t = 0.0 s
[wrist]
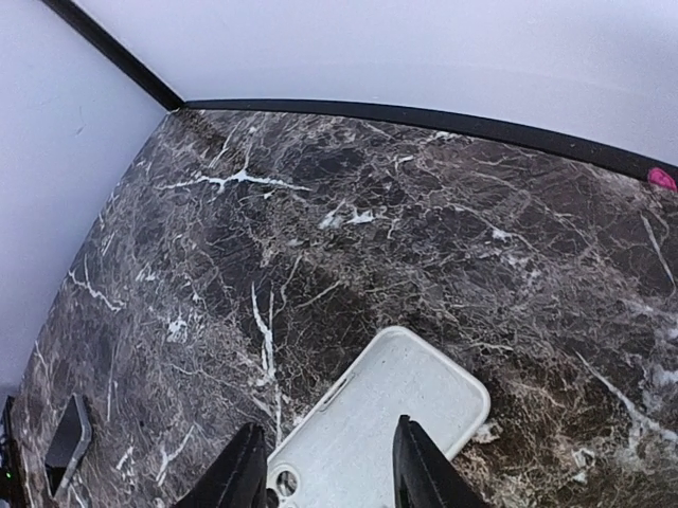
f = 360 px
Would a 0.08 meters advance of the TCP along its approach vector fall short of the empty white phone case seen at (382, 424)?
no
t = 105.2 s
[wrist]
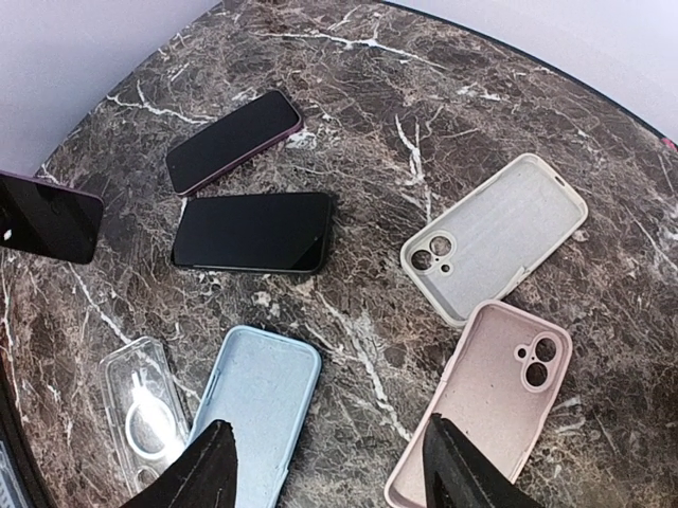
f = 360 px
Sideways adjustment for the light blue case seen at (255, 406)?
0.053 meters left
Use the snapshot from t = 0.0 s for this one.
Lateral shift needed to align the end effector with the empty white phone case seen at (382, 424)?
0.028 meters right
